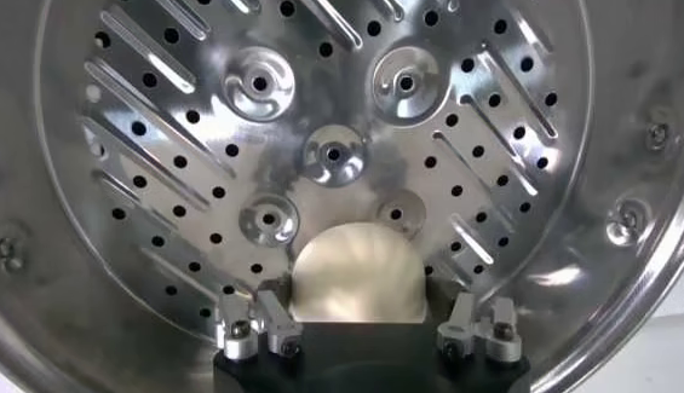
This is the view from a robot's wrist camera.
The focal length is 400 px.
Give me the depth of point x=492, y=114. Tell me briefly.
The depth of point x=492, y=114 is 8.2 inches.
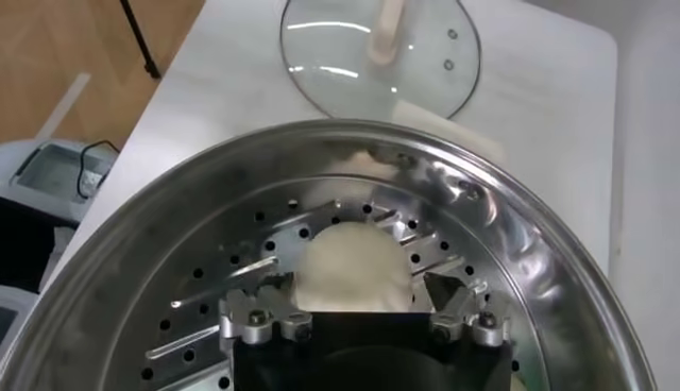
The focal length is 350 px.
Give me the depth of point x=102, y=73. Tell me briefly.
The depth of point x=102, y=73 is 49.6 inches.
